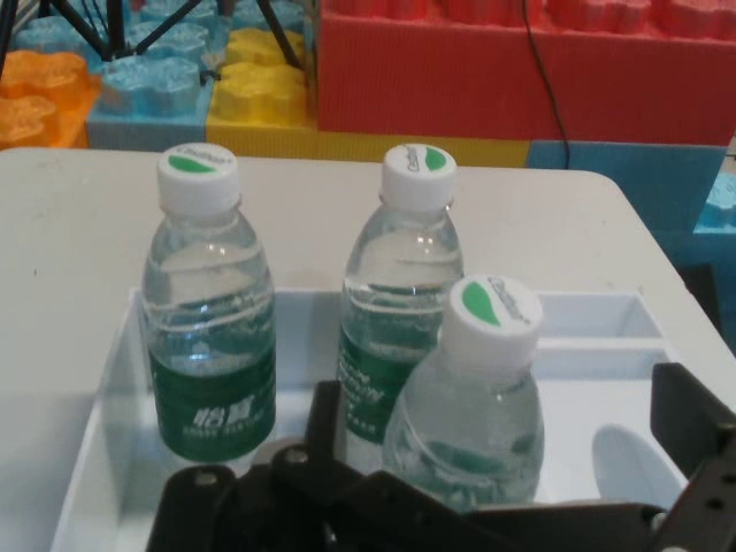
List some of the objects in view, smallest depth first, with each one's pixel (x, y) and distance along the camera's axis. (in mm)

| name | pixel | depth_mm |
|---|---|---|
| clear plastic water bottle | [466, 429] | 235 |
| clear plastic water bottle | [208, 289] | 297 |
| clear plastic water bottle | [403, 265] | 315 |
| white plastic tray | [595, 361] | 380 |
| yellow toy block | [46, 99] | 858 |
| blue toy block | [144, 104] | 919 |
| yellow toy block | [251, 93] | 929 |
| red toy block | [623, 78] | 942 |
| black tripod | [116, 46] | 979 |
| blue toy block | [50, 33] | 1029 |
| blue toy block | [188, 40] | 1050 |
| blue toy block | [668, 186] | 1051 |
| yellow toy block | [260, 47] | 1061 |

